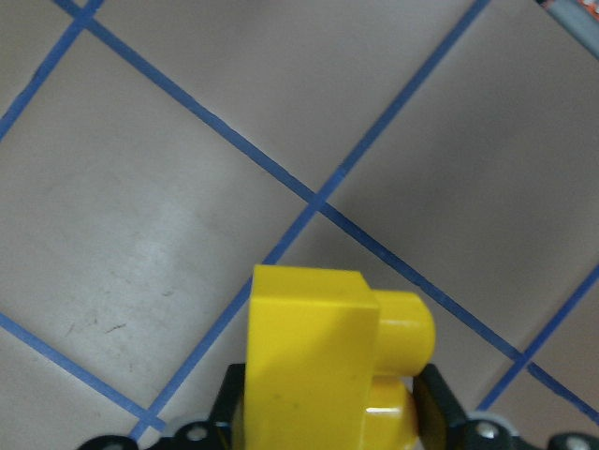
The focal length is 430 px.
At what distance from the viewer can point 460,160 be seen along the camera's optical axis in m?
0.372

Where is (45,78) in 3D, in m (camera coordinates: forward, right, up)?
(0.348, -0.206, 0.119)

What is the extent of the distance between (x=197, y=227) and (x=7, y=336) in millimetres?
187

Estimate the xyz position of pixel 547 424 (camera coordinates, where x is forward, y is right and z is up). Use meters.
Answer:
(0.403, 0.229, -0.184)

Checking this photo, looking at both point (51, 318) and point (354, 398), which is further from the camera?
point (51, 318)

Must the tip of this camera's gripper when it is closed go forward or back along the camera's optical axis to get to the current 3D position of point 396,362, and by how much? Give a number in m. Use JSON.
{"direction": "back", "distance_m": 0.024}

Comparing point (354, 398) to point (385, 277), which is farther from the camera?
point (385, 277)

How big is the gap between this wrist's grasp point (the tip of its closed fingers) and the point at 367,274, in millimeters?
224

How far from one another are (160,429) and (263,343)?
320 mm

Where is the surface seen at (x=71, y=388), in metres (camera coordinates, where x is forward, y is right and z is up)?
(0.376, -0.200, -0.140)

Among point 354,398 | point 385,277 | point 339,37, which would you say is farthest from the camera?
point 385,277

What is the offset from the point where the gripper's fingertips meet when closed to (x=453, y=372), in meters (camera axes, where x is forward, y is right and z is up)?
(0.232, 0.125, -0.074)

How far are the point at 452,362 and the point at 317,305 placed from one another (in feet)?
1.037

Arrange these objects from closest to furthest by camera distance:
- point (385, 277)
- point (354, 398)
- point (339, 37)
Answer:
point (354, 398), point (339, 37), point (385, 277)

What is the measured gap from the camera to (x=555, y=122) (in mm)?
372

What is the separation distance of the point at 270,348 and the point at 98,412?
333mm

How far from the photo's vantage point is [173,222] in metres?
0.365

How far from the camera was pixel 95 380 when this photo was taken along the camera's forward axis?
0.377 meters

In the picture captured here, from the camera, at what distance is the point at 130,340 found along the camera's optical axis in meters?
0.374

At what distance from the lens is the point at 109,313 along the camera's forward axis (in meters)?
0.371

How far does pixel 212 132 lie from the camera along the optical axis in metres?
0.359

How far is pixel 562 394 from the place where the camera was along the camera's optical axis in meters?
0.400

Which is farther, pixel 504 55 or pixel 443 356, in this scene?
pixel 443 356

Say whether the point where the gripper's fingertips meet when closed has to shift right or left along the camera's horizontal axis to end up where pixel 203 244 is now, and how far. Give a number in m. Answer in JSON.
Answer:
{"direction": "left", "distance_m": 0.096}

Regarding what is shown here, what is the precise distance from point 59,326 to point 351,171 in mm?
282

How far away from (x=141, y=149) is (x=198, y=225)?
7.7 centimetres

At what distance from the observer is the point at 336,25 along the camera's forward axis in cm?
35.5
